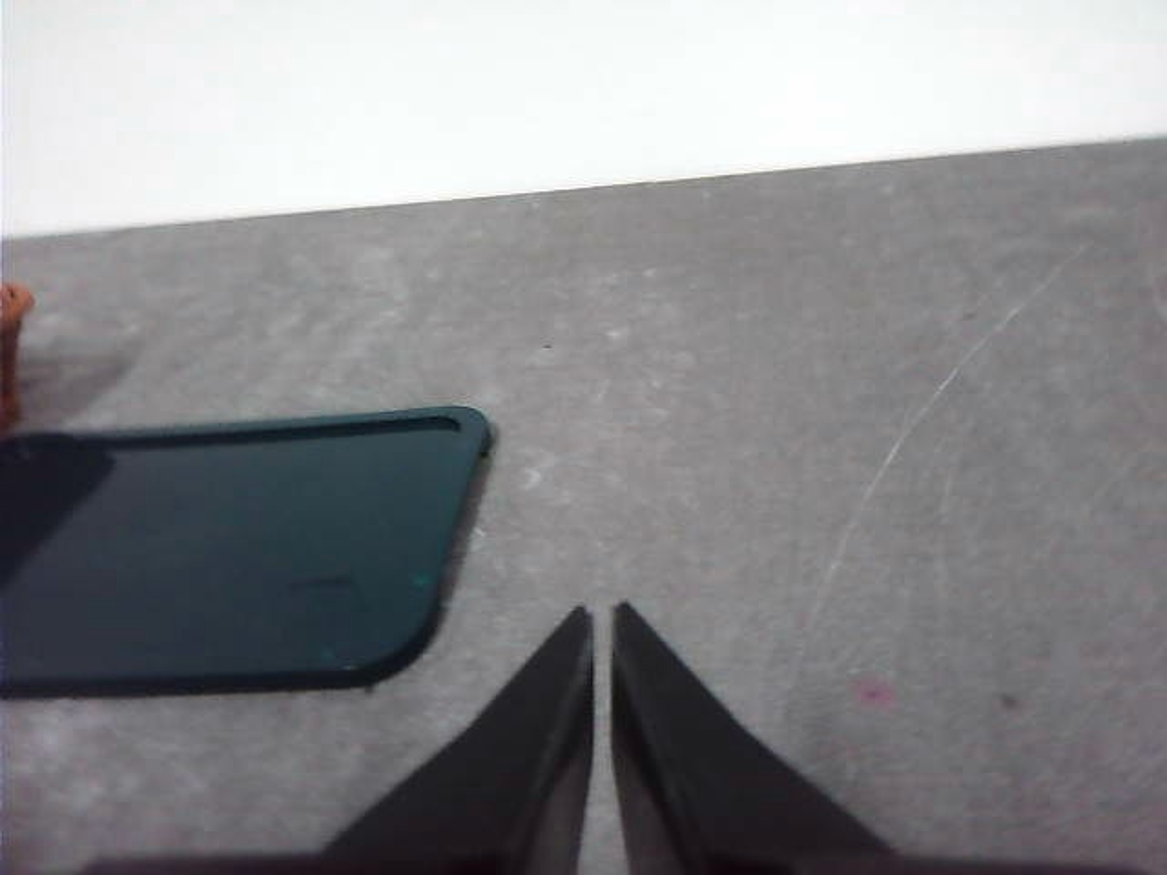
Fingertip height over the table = 11 centimeters.
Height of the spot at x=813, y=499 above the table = 0 centimeters.
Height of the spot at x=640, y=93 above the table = 7 centimeters.
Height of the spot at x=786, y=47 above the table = 9 centimeters.
